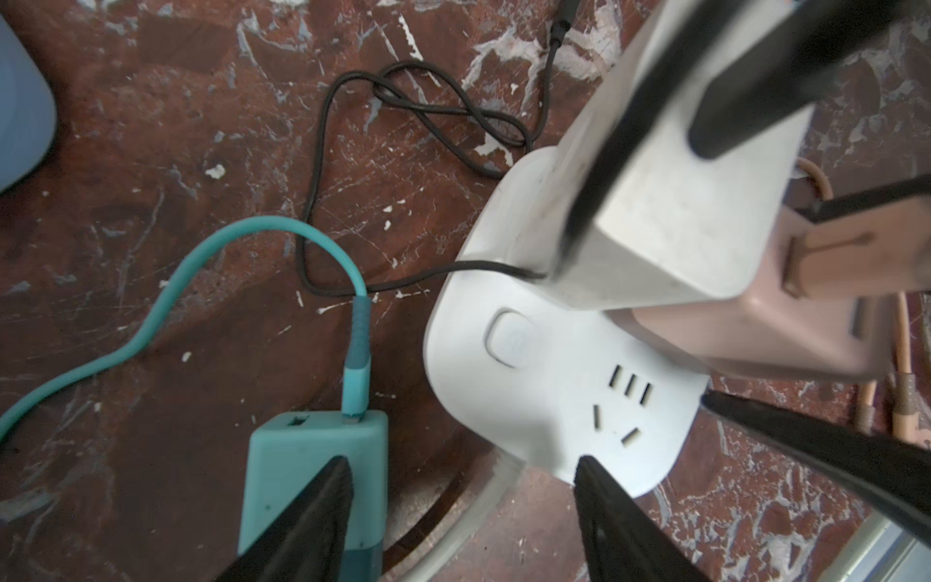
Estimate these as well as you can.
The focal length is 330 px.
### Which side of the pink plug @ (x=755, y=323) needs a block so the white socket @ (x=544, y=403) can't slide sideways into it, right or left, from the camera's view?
left

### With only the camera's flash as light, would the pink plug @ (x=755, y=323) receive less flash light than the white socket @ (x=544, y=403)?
no

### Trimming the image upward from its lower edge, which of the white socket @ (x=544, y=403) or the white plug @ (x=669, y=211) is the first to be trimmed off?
the white socket

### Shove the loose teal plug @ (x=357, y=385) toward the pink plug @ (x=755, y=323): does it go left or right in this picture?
right

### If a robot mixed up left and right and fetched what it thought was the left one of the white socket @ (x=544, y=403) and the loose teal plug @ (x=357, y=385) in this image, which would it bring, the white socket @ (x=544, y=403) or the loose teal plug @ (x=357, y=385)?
the white socket

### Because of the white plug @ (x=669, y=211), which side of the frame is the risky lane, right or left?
right

